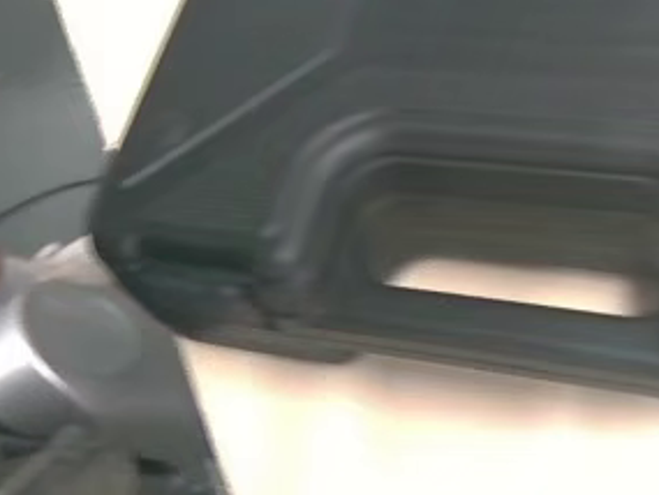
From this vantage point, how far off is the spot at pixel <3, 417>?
about 0.482 meters
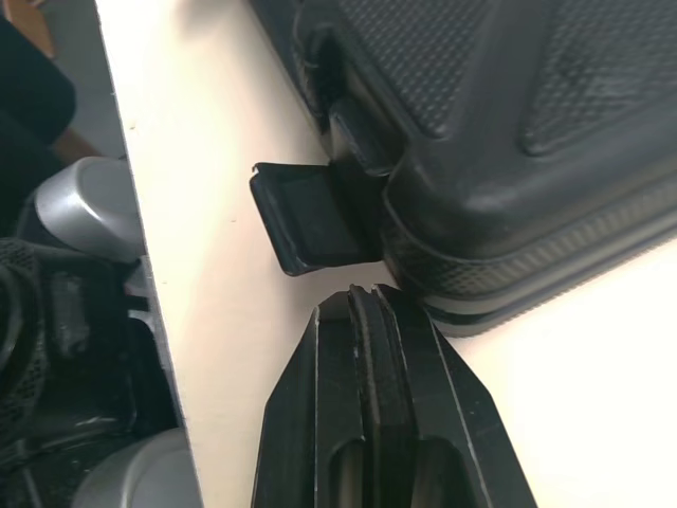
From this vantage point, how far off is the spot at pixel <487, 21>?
about 0.067 meters
